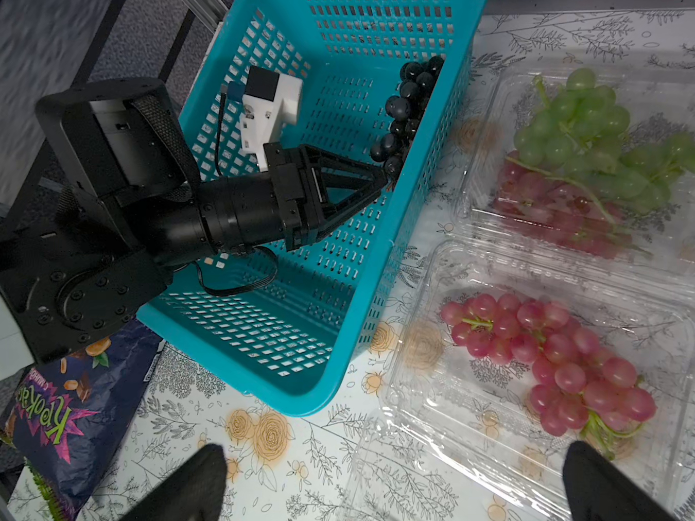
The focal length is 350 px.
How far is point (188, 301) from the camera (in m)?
0.318
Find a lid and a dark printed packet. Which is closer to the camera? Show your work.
Lid: pixel (596, 196), depth: about 23.5 cm
Dark printed packet: pixel (68, 413), depth: about 38.2 cm
Depths: 23.5 < 38.2
Closer: lid
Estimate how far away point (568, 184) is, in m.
0.243
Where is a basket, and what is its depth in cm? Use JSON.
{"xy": [329, 19], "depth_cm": 37.8}
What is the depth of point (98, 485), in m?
0.406
